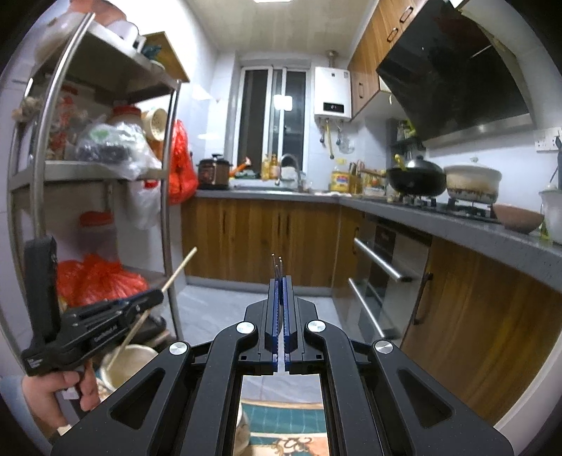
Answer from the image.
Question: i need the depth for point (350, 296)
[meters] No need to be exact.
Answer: Roughly 1.1 m.

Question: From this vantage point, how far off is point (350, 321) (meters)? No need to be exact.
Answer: Roughly 1.1 m.

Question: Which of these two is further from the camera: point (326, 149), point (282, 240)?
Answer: Point (326, 149).

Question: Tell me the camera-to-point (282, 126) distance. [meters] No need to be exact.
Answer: Roughly 2.1 m.

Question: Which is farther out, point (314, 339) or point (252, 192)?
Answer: Point (252, 192).

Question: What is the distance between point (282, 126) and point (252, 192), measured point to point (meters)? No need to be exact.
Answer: Roughly 1.0 m.

